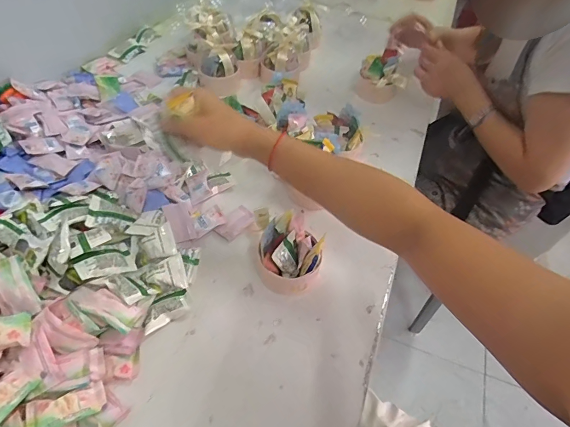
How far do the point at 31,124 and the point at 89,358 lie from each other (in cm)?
40.1

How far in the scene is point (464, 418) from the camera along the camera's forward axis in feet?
3.68

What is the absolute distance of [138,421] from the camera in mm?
377

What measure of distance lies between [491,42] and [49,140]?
2.990ft

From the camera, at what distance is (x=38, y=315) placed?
386 millimetres

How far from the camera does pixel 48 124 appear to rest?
60.1 cm

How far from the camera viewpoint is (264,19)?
2.850ft

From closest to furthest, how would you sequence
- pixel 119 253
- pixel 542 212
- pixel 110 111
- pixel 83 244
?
pixel 83 244 < pixel 119 253 < pixel 110 111 < pixel 542 212

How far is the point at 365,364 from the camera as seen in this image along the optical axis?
0.43m

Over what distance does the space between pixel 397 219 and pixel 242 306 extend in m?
0.22

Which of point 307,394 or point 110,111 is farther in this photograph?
point 110,111

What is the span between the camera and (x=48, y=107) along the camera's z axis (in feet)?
2.07

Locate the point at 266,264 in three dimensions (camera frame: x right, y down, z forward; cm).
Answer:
(-2.2, 6.4, 45.3)

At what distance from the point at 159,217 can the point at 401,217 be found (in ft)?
1.05

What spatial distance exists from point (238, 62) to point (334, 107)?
0.22 metres

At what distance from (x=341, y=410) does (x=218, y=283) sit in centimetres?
21.2

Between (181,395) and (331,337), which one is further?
(331,337)

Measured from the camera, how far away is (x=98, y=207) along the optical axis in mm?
496

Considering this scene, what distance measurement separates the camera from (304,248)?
1.508 ft

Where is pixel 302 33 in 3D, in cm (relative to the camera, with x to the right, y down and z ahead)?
(4.1, -40.5, 82.3)

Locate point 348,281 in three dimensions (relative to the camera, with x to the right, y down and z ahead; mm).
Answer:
(87, 94, 496)

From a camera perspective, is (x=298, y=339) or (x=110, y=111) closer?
(x=298, y=339)

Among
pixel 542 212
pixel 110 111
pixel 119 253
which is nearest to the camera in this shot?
pixel 119 253
